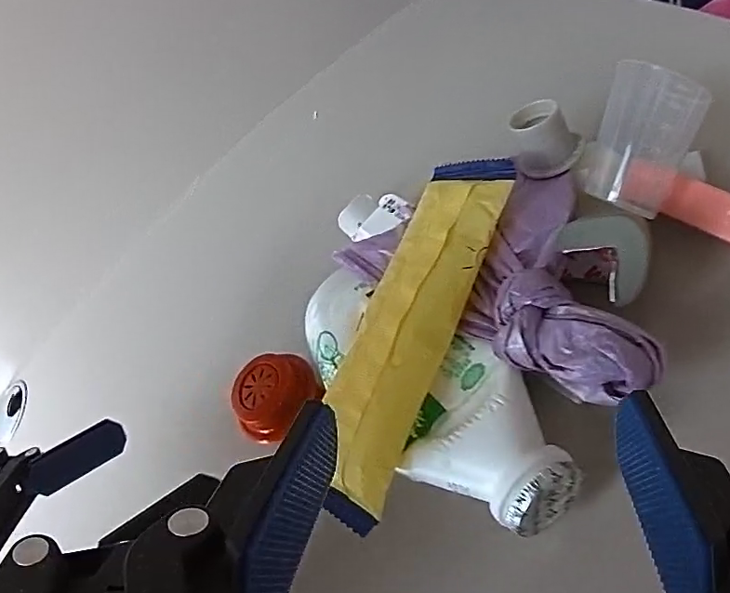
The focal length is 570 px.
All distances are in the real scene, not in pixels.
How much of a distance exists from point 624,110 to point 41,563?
0.742ft

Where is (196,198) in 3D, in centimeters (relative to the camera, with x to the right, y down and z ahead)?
(-14.0, -7.8, 45.1)

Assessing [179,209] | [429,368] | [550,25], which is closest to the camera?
[429,368]

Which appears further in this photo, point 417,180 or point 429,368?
point 417,180

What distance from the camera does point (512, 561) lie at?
0.19 m

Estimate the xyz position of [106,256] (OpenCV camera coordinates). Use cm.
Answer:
(-22.9, -3.2, 46.5)

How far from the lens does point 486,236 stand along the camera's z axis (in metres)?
0.21

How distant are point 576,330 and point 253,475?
12.2cm

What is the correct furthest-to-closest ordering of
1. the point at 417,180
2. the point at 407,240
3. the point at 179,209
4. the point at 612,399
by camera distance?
1. the point at 179,209
2. the point at 417,180
3. the point at 407,240
4. the point at 612,399

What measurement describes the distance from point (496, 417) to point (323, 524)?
0.336 feet

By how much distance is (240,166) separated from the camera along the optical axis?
17.55 inches

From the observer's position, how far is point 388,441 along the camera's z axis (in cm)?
19.4

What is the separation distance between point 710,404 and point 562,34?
277 millimetres

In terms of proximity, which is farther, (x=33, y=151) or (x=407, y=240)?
(x=33, y=151)

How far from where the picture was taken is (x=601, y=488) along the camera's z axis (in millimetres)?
189

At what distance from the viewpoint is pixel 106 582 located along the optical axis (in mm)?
75

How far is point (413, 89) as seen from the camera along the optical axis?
0.39 meters

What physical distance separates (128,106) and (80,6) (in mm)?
93

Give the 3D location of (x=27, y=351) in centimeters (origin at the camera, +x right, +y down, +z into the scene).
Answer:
(-31.5, 5.4, 46.1)

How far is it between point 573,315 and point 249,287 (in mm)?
223

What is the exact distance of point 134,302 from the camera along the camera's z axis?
414 millimetres

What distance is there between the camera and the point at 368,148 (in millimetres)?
374

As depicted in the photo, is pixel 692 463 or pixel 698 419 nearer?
pixel 692 463
